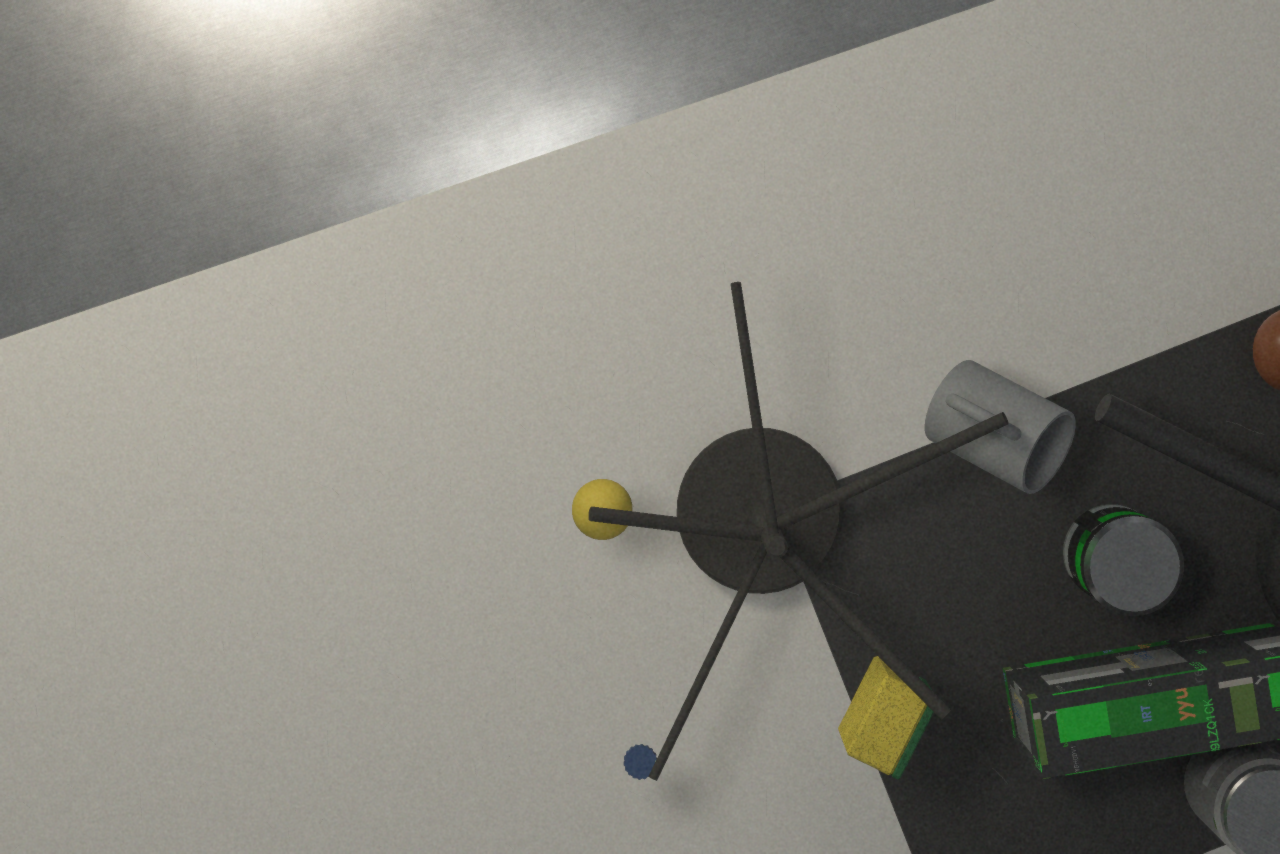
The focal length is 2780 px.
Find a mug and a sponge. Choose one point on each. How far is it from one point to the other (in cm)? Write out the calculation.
Mug: at (1012, 444), depth ≈ 198.1 cm
Sponge: at (884, 721), depth ≈ 189.3 cm
Difference across the image ≈ 21.3 cm
Depth difference = 198.1 − 189.3 = 8.8 cm
Total distance = √(difference across the image² + depth difference²) = √(21.3² + 8.8²) = 23.0 cm
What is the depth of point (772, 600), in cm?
215.6
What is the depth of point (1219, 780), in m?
2.054
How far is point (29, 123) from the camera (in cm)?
304.3
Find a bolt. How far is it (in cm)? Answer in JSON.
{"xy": [639, 761], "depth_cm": 194.5}
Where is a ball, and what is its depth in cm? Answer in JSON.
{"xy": [601, 499], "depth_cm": 191.9}
